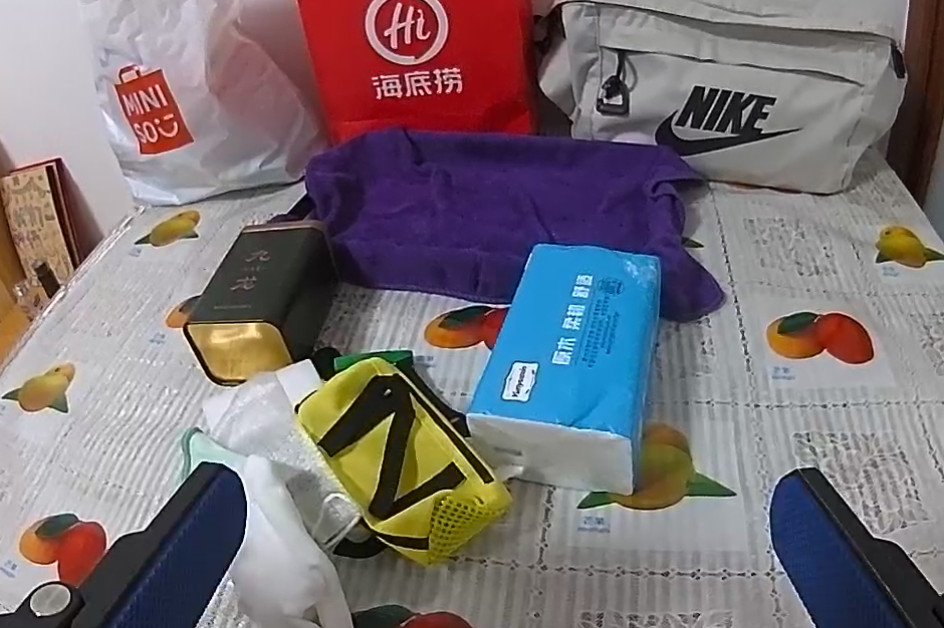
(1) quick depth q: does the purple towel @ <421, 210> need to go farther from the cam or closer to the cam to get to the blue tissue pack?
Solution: closer
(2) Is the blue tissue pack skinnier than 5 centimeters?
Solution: no
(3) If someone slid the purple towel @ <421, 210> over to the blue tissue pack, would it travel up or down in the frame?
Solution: down
